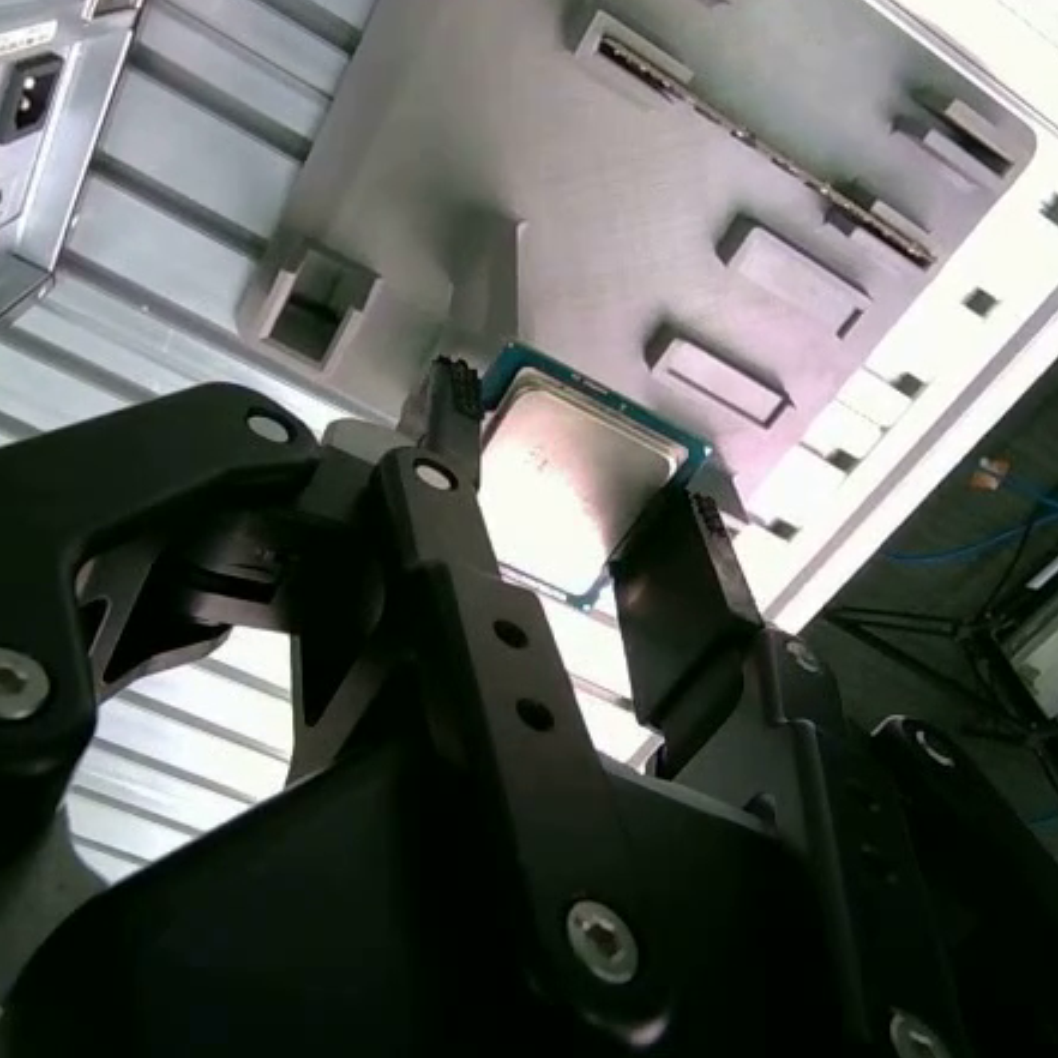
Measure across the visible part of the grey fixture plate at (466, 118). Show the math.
True size ≈ 21.6 cm
Edge pixels: (345, 77), (889, 325)
Size in pixels = √((889 − 345)² + (325 − 77)²) = 598 px
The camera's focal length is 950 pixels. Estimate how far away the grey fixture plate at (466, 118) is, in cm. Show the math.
Depth = focal length × true size / size in pixels = 950 × 21.6 / 598 = 34.3 cm
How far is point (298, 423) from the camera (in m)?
0.111
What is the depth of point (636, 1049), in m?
0.060
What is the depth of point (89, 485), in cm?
8.6
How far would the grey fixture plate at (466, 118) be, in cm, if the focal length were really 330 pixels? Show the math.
Depth = focal length × true size / size in pixels = 330 × 21.6 / 598 = 11.9 cm
